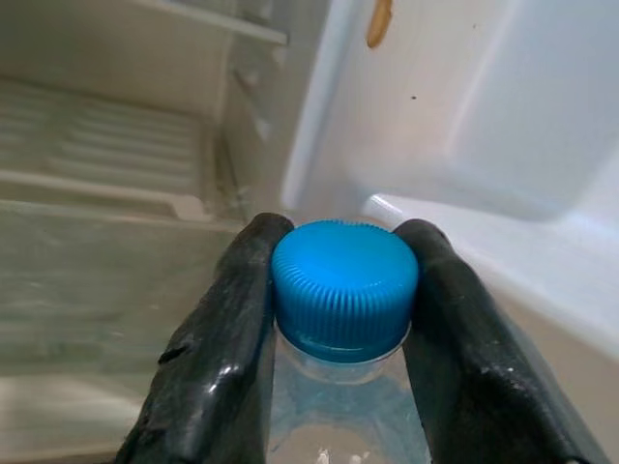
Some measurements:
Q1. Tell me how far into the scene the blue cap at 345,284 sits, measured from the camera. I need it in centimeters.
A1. 7.1

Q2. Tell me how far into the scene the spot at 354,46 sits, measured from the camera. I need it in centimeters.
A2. 18.6

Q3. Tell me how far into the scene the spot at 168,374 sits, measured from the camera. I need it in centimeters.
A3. 5.9

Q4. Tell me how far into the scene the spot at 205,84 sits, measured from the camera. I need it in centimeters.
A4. 52.1

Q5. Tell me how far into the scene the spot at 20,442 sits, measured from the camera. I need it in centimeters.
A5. 35.8

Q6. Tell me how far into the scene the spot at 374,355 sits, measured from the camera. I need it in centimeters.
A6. 7.5

